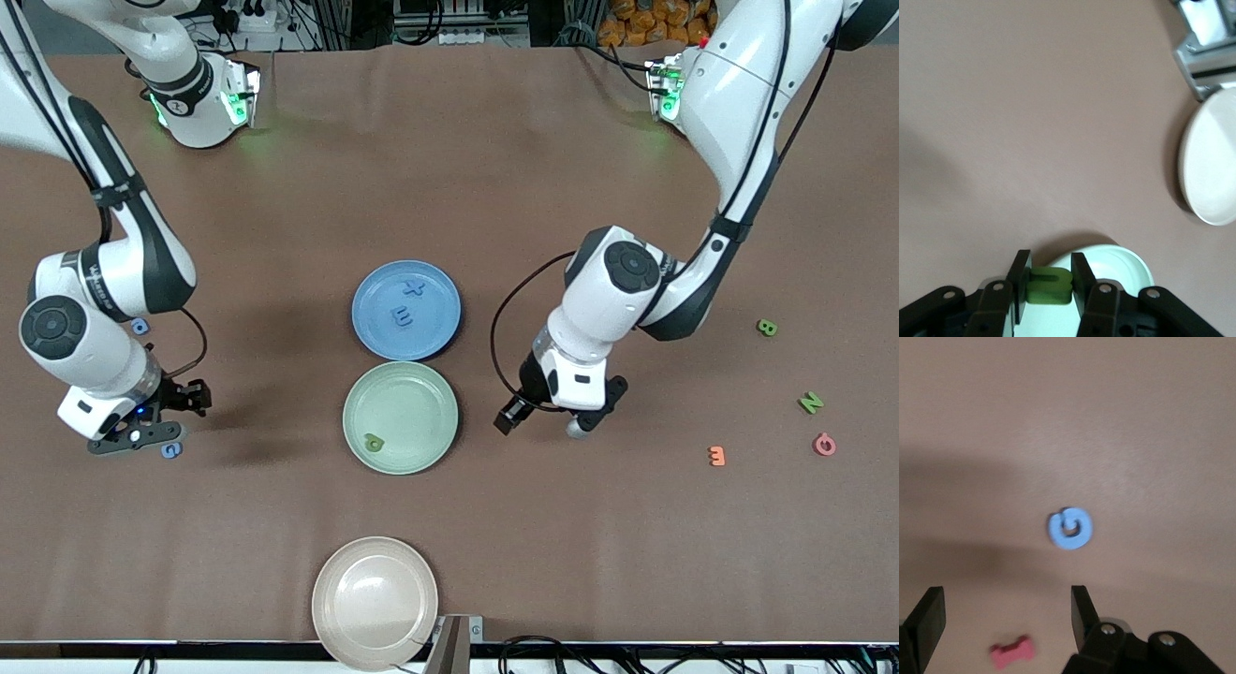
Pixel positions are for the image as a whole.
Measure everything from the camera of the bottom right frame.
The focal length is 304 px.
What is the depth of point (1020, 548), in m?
0.236
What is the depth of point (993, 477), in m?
0.232
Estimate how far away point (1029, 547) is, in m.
0.236
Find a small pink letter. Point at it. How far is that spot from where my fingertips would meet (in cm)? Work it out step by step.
Where the fingertips would meet: pixel (1007, 597), depth ≈ 16.4 cm
Small pink letter: pixel (1012, 651), depth ≈ 23.2 cm
Forward = object depth − fingertip depth = 23.2 − 16.4 = 6.8 cm
Right of the fingertips ≈ -0.1 cm
Down from the fingertips ≈ 6.7 cm
Distance = √(forward² + right² + down²) = √(6.8² + (-0.1)² + 6.7²) = 9.5 cm
